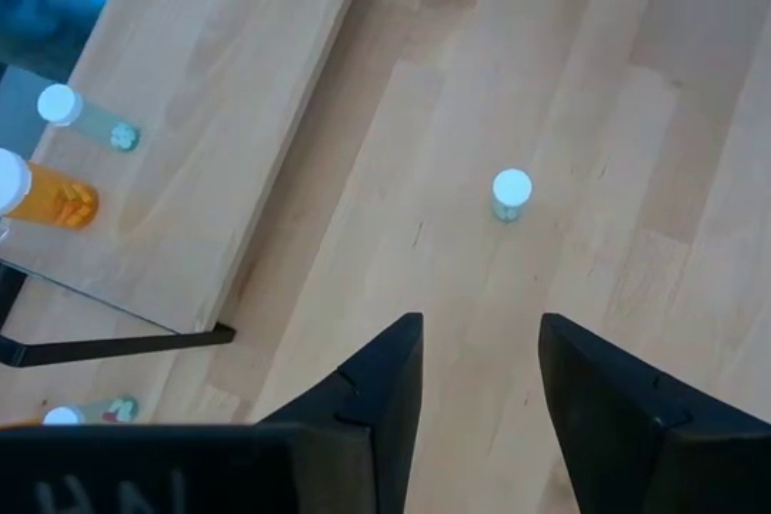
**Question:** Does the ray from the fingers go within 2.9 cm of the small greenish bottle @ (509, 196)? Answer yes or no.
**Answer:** no

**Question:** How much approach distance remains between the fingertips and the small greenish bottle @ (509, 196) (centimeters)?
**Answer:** 22.1

